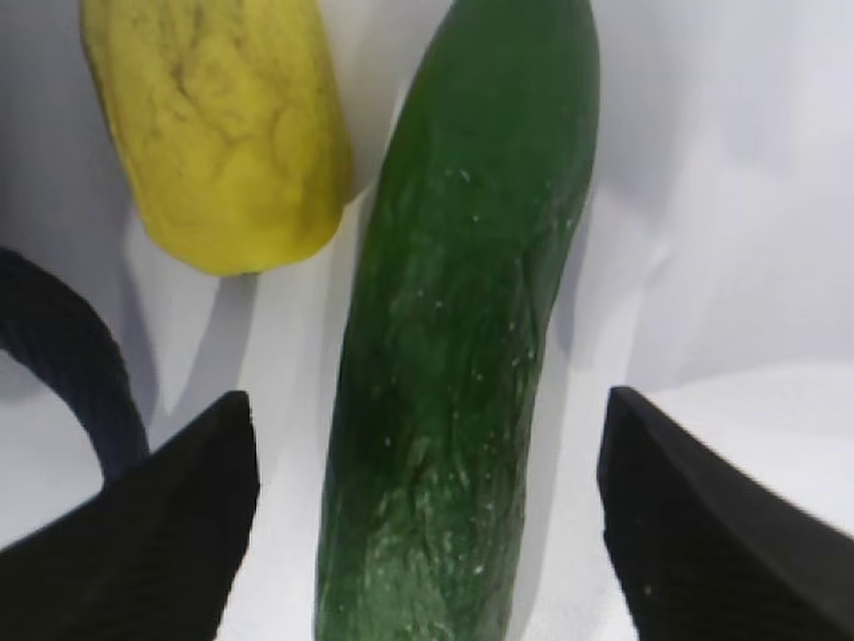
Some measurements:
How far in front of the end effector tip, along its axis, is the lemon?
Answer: roughly 1.5 cm
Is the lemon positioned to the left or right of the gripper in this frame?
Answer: left
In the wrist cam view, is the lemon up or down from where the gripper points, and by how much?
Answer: up 5.3 cm
